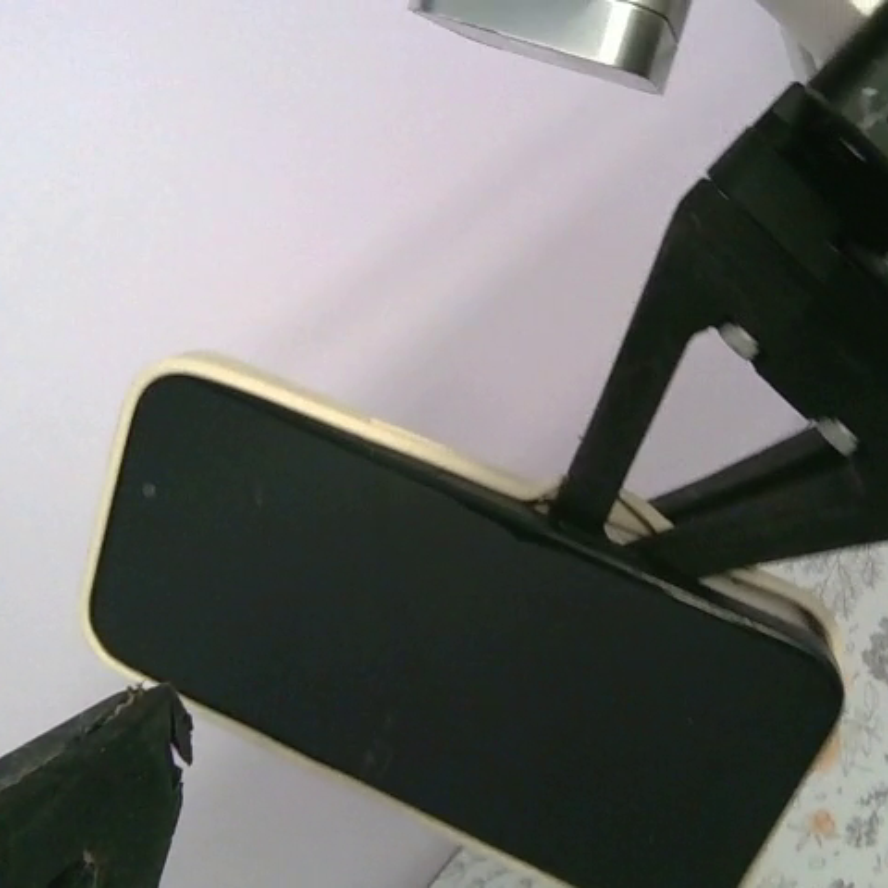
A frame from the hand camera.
Laterally, the phone lies away from the gripper tips by 1.5 centimetres to the left.
For the fingertips to be even with the phone, the arm must advance 5.2 centimetres.
